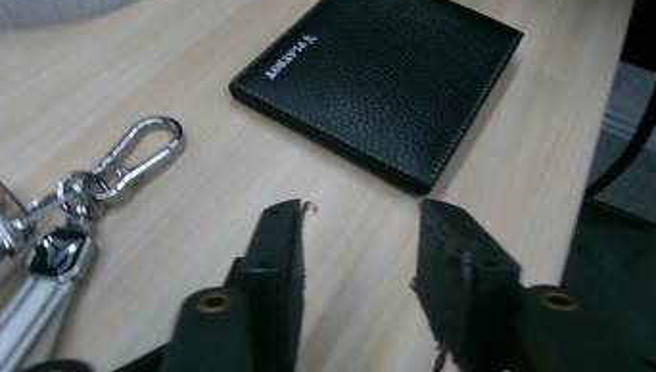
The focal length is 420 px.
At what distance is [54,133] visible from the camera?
6.67 inches

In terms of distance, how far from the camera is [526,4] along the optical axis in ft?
0.869

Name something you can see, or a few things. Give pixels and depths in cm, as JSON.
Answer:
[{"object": "wallet", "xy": [382, 68], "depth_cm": 19.4}]

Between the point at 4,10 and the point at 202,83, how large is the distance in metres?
0.097

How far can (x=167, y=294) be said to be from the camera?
13.6 cm

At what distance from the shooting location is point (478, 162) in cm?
18.4

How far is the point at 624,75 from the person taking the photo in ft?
3.998

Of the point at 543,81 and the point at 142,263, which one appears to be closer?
the point at 142,263

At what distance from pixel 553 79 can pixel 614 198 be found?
0.908m

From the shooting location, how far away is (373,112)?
178 mm

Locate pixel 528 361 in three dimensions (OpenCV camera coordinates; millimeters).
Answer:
(32, 28, 66)

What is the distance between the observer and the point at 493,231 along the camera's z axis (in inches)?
6.43

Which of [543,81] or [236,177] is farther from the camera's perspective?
[543,81]

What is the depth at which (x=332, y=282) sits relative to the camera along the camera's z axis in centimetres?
14.4

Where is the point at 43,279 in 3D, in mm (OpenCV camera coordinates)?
(-89, 29, 128)

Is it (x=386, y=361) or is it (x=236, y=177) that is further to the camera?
(x=236, y=177)

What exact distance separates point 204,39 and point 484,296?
0.192 meters

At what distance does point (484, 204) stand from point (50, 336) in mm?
159
